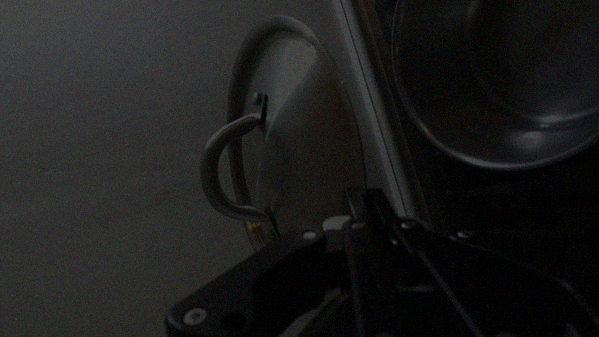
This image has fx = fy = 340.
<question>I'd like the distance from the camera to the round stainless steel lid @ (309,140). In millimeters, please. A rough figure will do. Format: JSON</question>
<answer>{"estimate_mm": 208}</answer>
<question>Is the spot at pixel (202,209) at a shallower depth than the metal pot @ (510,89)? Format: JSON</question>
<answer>{"estimate": false}</answer>
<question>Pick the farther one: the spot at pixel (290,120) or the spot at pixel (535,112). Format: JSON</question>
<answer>{"estimate": "spot at pixel (535,112)"}</answer>
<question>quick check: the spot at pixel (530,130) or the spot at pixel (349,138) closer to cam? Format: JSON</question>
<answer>{"estimate": "spot at pixel (349,138)"}</answer>
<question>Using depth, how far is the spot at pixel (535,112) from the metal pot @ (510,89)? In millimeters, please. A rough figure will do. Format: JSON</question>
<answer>{"estimate_mm": 33}</answer>
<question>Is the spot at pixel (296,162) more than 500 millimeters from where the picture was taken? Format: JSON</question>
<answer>{"estimate": false}</answer>
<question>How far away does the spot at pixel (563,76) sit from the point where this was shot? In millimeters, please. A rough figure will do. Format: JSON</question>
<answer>{"estimate_mm": 296}</answer>
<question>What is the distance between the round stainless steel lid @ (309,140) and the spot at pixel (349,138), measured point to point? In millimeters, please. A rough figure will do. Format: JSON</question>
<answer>{"estimate_mm": 35}</answer>
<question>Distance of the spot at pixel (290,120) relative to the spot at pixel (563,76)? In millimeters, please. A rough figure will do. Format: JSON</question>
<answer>{"estimate_mm": 250}</answer>
